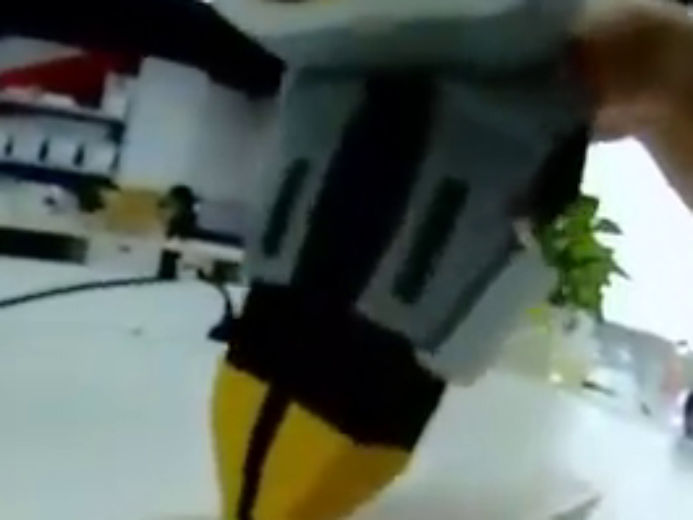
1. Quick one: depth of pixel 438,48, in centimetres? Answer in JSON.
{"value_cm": 11}
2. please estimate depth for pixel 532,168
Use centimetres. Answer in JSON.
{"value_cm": 10}
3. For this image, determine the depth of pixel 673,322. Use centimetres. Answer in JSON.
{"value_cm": 226}
